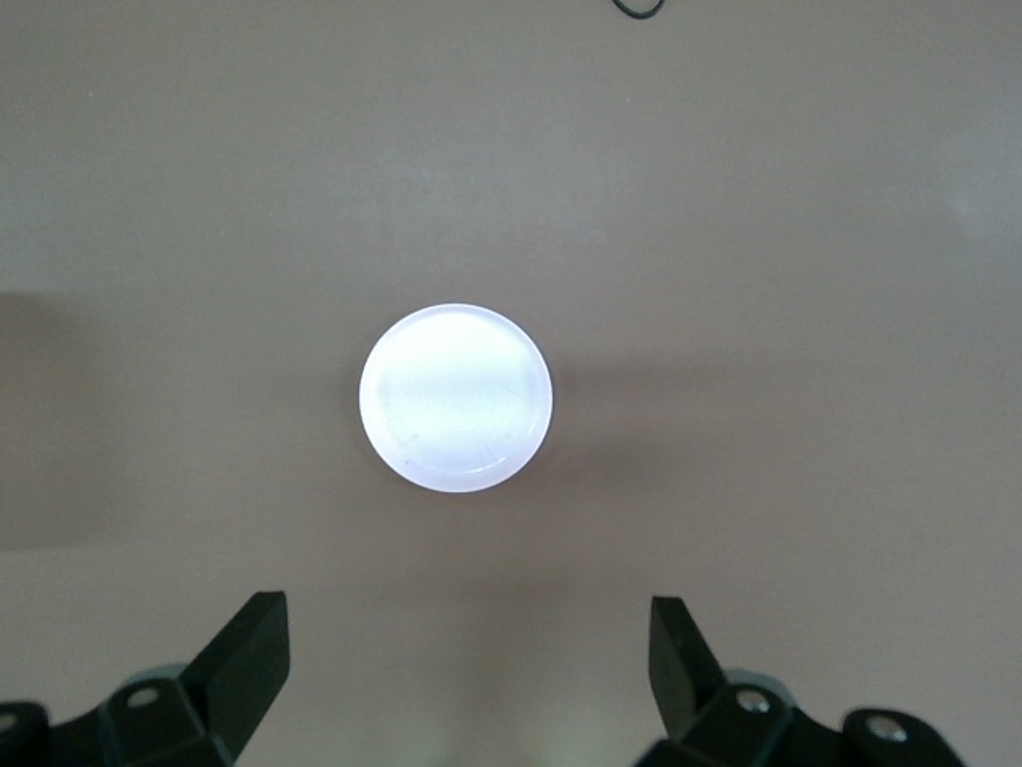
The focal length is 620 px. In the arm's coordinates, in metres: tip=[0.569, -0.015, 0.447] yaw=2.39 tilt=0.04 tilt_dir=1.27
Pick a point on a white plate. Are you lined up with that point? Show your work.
White plate: pixel (455, 392)
Going straight down, the gripper lands at: (490, 376)
Offset right in the image ~ -0.034 m
Offset up in the image ~ -0.015 m
Image right, in the arm's axes = (cos(yaw), sin(yaw)) = (cos(2.39), sin(2.39)) = (-0.731, 0.683)
Image up, in the arm's axes = (-sin(yaw), cos(yaw)) = (-0.683, -0.731)
Move = offset right * image right + offset up * image up = -0.034 * (-0.731, 0.683) + (-0.015) * (-0.683, -0.731) = (0.035, -0.012) m
New position = tip + move = (0.569, -0.015) + (0.035, -0.012) = (0.604, -0.027) m
Length of the move = sqrt(0.035**2 + (-0.012)**2) = 0.037 m
Lined up (within 0.02 m)? 0.037 >= 0.02, so no
